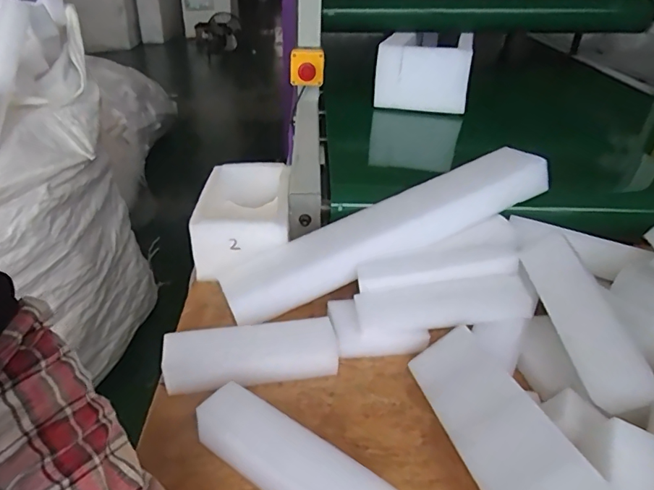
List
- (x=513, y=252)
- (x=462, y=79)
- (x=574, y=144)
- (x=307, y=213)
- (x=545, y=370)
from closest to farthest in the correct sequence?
(x=545, y=370), (x=513, y=252), (x=307, y=213), (x=462, y=79), (x=574, y=144)

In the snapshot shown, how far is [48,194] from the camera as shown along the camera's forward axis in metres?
1.10

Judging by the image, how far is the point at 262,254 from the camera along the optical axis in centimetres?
69.8

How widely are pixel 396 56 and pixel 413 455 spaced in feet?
2.82

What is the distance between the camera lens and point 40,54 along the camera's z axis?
4.046ft

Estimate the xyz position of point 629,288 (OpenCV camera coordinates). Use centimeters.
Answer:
(35.4, 5.1, 60.5)

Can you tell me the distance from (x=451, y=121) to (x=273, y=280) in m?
0.61

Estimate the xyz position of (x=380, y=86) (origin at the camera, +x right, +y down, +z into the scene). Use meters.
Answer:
(0.120, -0.357, 1.111)

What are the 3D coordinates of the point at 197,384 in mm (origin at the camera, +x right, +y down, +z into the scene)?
(-147, 159, 546)

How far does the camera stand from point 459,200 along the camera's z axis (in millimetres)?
713

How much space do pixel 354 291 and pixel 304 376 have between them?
14.3cm

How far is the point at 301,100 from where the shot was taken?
3.833 ft

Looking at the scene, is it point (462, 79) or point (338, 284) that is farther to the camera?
point (462, 79)

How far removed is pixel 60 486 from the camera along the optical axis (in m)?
0.30

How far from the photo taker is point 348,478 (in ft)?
1.39

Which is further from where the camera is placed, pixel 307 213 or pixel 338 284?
pixel 307 213

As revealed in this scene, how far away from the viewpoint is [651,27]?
4.033 feet

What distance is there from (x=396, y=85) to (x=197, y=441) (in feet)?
2.87

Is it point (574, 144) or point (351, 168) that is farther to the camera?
point (574, 144)

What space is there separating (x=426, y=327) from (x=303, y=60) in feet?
2.33

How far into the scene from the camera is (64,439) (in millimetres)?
307

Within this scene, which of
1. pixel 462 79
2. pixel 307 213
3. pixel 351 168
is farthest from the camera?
pixel 351 168

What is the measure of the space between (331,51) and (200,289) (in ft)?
2.40
